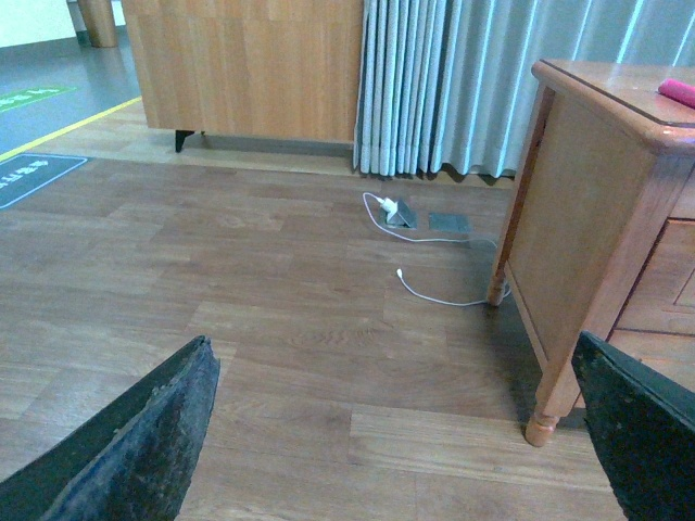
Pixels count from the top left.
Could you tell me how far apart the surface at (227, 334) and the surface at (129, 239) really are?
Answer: Close to 1.7 ft.
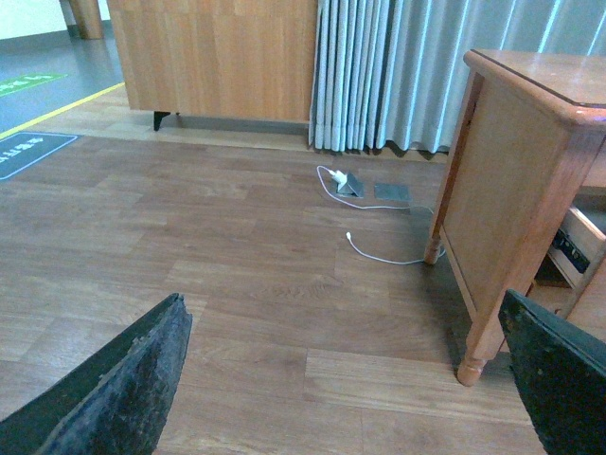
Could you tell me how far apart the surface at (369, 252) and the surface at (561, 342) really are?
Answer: Close to 3.3 ft.
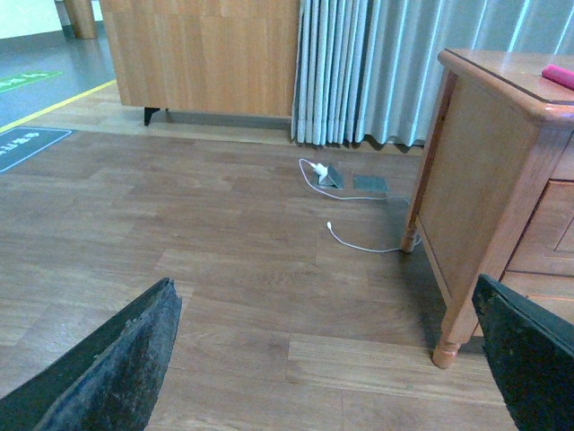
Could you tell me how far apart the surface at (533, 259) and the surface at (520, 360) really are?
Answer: Close to 1.8 ft.
